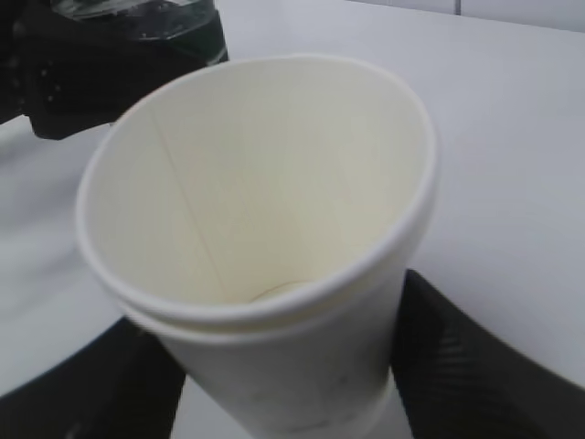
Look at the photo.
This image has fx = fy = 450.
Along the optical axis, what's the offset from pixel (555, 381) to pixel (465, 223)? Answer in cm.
~14.9 cm.

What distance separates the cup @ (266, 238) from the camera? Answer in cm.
~14.6 cm.

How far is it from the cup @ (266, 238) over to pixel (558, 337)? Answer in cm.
~11.4 cm.

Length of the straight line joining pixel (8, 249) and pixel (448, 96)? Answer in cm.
~31.1 cm.

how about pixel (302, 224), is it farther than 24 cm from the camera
Nope.

